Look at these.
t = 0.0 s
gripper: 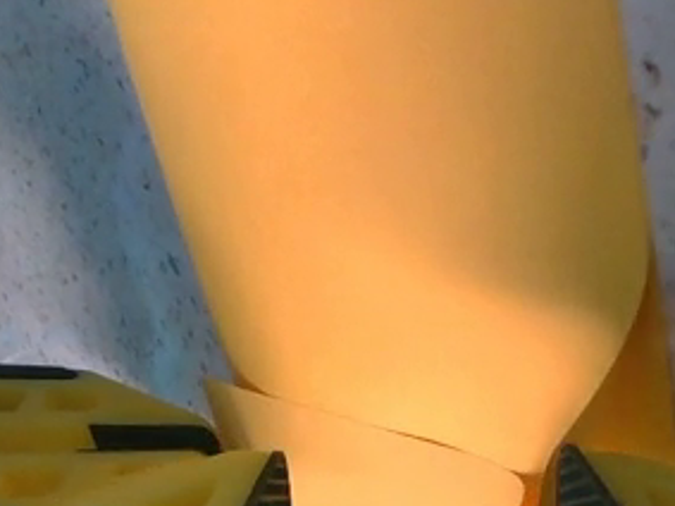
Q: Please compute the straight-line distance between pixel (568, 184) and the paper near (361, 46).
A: 3.2 centimetres
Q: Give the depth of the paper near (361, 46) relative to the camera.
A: 11.0 centimetres
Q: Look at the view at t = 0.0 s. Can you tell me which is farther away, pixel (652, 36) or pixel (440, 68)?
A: pixel (440, 68)
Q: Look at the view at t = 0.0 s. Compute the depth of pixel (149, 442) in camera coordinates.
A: 17.0 centimetres
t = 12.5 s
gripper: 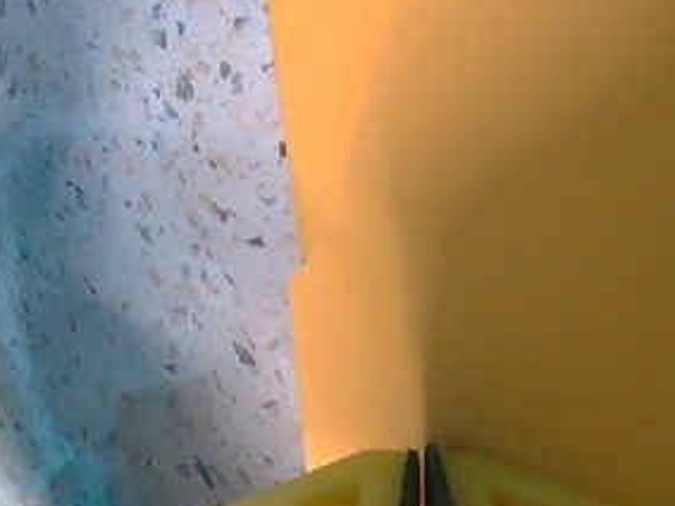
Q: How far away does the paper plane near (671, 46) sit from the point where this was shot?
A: 6.4 centimetres
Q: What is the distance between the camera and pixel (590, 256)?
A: 7.5 centimetres
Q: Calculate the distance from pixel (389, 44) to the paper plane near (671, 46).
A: 2.8 centimetres
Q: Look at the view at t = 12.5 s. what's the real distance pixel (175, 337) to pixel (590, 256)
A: 7.7 centimetres
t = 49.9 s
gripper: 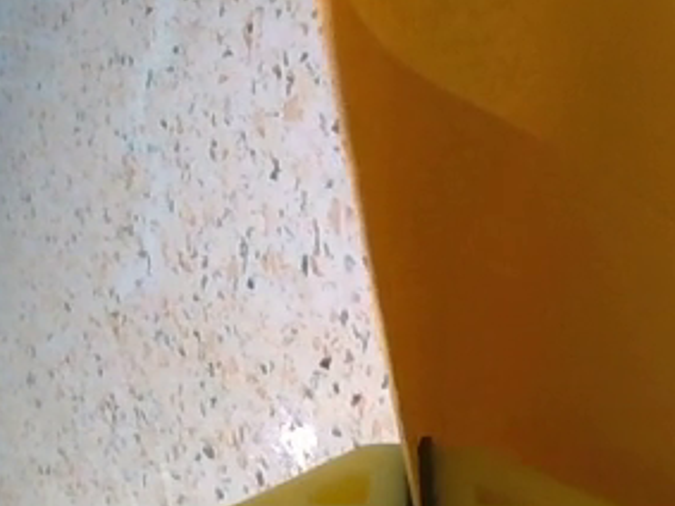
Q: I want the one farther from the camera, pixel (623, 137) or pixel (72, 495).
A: pixel (72, 495)
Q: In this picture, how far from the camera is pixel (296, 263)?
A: 15.0 centimetres
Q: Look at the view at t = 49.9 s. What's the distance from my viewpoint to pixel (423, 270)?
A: 8.8 centimetres
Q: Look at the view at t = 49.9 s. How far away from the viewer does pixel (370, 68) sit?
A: 8.3 centimetres
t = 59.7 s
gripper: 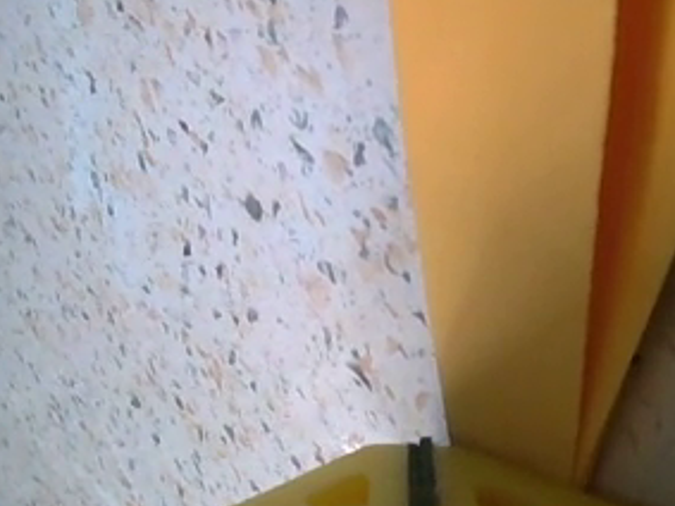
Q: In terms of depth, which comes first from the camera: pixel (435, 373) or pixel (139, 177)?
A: pixel (435, 373)
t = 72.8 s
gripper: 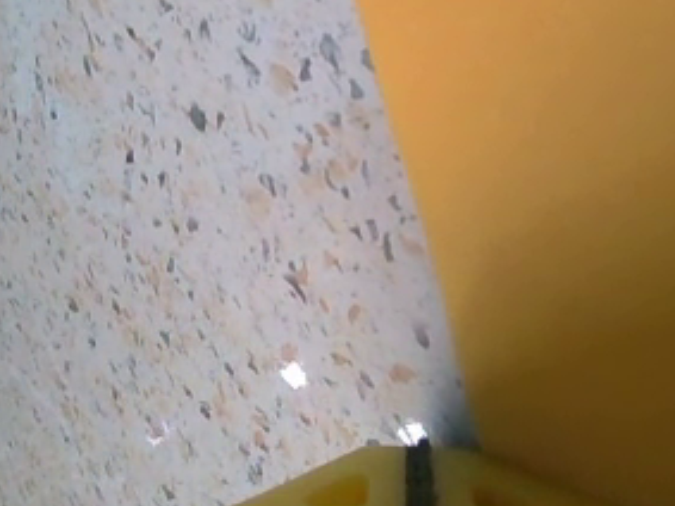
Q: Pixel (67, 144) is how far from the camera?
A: 15.2 centimetres
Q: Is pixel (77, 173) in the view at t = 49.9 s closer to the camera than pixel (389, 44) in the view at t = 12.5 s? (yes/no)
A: no
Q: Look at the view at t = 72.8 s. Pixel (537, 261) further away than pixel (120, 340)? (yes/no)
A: no
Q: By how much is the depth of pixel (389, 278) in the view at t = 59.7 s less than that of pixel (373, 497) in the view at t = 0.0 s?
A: 4.7 centimetres
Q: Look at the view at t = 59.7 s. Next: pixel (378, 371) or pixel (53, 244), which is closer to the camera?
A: pixel (378, 371)
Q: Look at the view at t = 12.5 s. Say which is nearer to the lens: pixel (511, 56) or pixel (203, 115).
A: pixel (511, 56)
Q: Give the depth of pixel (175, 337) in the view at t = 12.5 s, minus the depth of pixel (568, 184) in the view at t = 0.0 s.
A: 4.4 centimetres
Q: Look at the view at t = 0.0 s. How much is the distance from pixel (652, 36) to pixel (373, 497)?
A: 8.7 centimetres
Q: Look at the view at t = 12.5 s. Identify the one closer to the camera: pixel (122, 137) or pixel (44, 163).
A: pixel (122, 137)
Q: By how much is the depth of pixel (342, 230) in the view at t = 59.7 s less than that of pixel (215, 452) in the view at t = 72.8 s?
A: 4.2 centimetres
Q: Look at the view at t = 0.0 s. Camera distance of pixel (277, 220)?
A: 13.8 centimetres
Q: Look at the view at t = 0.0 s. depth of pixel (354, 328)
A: 13.2 centimetres
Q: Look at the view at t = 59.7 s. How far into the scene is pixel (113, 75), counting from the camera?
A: 13.8 centimetres
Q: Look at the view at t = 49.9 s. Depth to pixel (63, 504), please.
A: 26.8 centimetres
